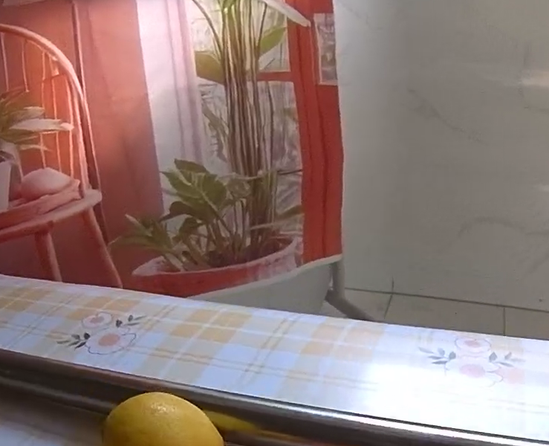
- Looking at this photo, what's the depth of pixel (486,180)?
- About 125.3 cm.
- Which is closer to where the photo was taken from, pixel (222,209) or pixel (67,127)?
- Pixel (67,127).
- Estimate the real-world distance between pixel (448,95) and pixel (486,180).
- About 21.9 cm.
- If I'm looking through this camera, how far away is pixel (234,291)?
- About 111.4 cm.
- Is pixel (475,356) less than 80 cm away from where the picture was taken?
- Yes.
